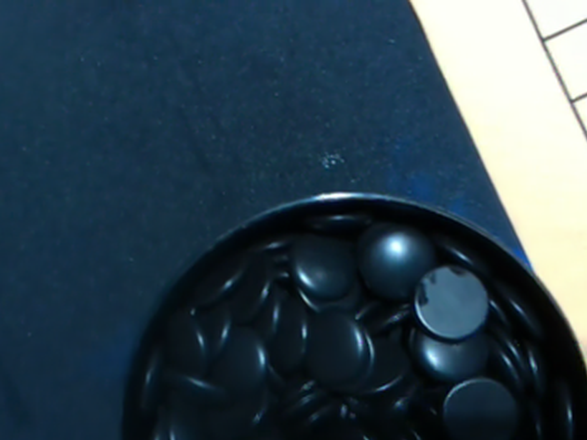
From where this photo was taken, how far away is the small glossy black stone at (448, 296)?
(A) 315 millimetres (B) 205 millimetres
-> B
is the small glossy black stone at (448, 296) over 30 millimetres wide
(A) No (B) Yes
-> A
